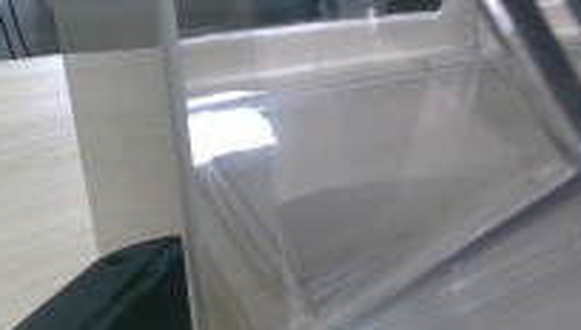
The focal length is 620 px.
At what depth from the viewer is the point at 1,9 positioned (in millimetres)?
1474

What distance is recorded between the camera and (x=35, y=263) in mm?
294

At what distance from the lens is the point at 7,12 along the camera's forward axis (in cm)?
146.9

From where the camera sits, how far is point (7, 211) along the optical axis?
32.0 centimetres

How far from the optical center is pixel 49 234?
12.17 inches

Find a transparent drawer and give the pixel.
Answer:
(579,271)
